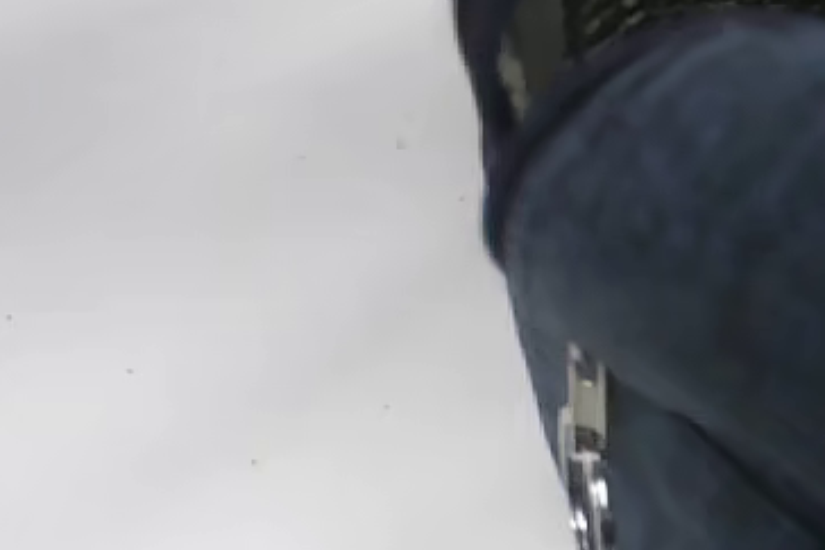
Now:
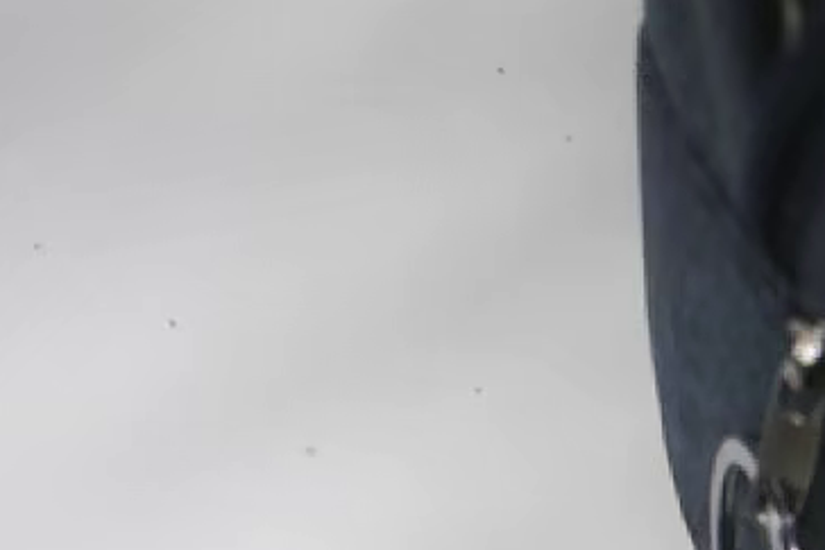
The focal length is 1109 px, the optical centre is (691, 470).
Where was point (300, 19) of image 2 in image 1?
[225, 100]
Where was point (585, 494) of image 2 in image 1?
[488, 484]
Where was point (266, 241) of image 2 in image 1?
[207, 293]
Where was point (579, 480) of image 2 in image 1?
[482, 474]
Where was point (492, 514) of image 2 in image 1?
[412, 505]
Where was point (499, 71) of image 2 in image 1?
[402, 137]
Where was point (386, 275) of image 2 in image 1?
[312, 315]
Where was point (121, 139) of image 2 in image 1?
[73, 212]
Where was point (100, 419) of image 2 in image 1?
[74, 450]
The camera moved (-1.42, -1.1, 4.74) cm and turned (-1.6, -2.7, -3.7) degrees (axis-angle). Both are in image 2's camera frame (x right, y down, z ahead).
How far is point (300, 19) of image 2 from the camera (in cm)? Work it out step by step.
In image 1: (225, 100)
Lens distortion: small
Without the rotation = (225, 100) rotated by (1.6, 2.7, 3.7) degrees = (306, 45)
Disparity in y = 45 - 19 = 26 px
Pixels from centre = 45 - 470 = -425 px
Depth = (focal length * move down - pixels from centre * move ahead) / disparity = (1109 * (-1.1) - (-425) * 4.74) / 26 = (-1219.9 - (-2014.5)) / 26 = 794.6 / 26 = 30.6 cm
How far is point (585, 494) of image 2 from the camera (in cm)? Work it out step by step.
In image 1: (488, 484)
Lens distortion: small
Without the rotation = (488, 484) rotated by (1.6, 2.7, 3.7) degrees = (542, 442)
Disparity in y = 442 - 494 = -52 px
Pixels from centre = 442 - 470 = -28 px
Depth = (focal length * move down - pixels from centre * move ahead) / disparity = (1109 * (-1.1) - (-28) * 4.74) / (-52) = (-1219.9 - (-132.72)) / (-52) = -1087.18 / (-52) = 20.9 cm
